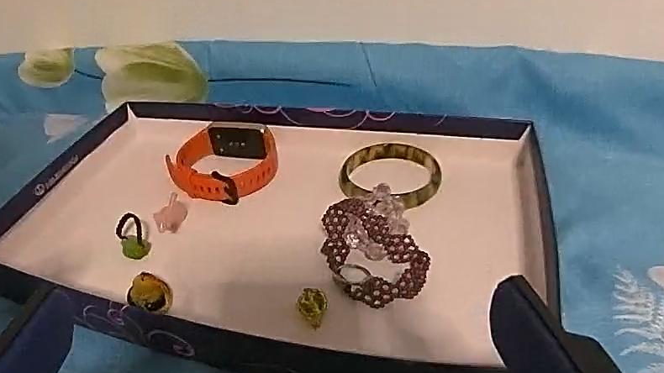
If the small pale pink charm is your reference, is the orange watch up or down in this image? Up
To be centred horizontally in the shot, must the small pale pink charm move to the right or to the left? Right
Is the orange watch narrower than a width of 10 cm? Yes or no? Yes
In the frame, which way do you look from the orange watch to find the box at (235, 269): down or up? Down
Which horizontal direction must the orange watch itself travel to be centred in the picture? Right
